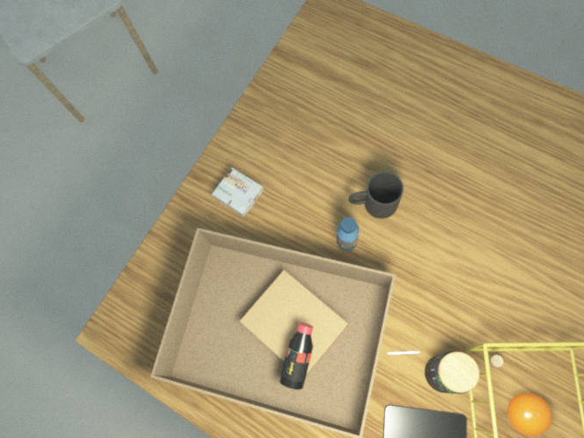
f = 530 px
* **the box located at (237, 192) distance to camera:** 1.189 m
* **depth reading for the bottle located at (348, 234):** 1.059 m
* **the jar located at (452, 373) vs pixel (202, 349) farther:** pixel (202, 349)
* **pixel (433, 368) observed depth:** 0.981 m
